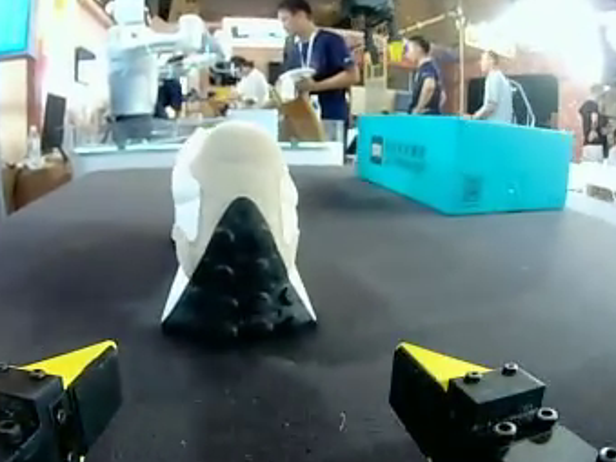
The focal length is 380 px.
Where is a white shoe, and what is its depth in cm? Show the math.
Pixel: (237, 290)
Edge pixels: (238, 122), (238, 337)
Size in the image = 337 - 122 = 215 px
Actual size ≈ 11.7 cm
Distance from the camera = focal length * actual size / size in the image = 380 * 11.7 / 215 = 20.7 cm
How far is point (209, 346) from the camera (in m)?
0.211
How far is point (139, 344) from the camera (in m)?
0.209
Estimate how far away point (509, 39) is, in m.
4.342
